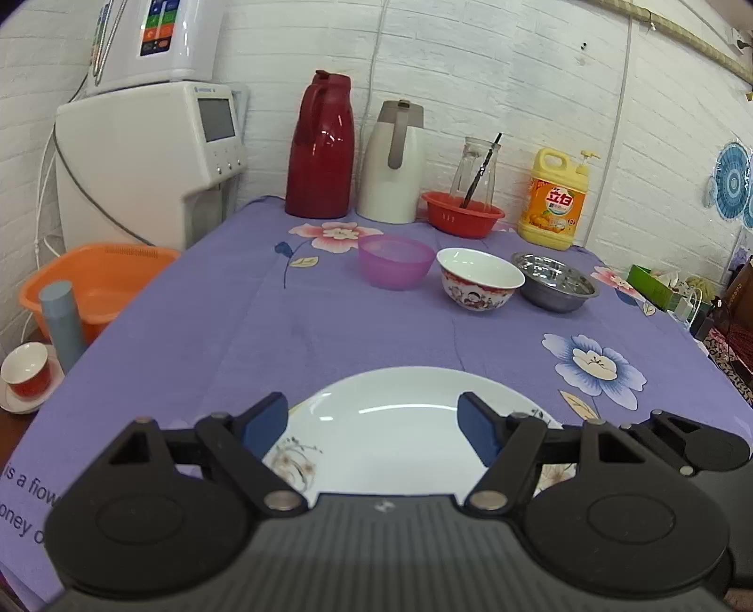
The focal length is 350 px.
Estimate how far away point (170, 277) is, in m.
0.37
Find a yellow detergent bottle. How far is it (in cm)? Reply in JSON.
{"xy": [558, 189], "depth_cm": 71.1}
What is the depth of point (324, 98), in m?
0.58
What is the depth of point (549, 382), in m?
0.32
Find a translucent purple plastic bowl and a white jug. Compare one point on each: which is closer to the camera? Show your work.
Translucent purple plastic bowl: pixel (396, 273), depth ≈ 41.4 cm
White jug: pixel (396, 149), depth ≈ 59.3 cm
Comparison: 41.4 < 59.3
Closer: translucent purple plastic bowl
